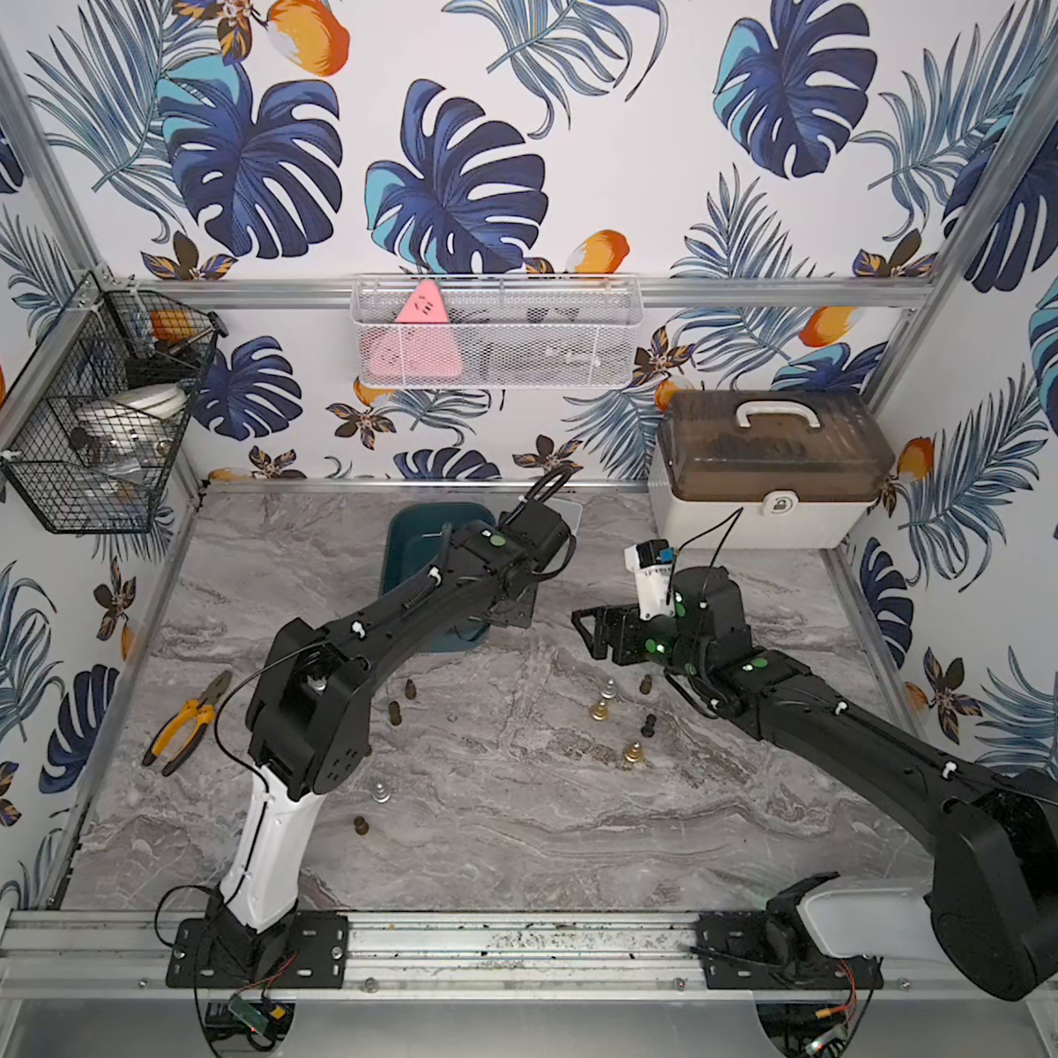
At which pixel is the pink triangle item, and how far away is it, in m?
(426, 350), 0.901 m
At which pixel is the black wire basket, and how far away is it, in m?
(91, 429), 0.828 m
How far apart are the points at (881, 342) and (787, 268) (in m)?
0.23
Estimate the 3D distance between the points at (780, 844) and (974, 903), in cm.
44.2
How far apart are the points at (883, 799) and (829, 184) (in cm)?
76.6
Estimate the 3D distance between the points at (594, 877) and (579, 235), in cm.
84.7
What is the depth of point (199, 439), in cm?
120.3
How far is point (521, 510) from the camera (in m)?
0.75
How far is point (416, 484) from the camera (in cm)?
130.1
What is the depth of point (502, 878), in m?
0.81
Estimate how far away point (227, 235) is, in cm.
90.6
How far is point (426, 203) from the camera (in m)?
0.87
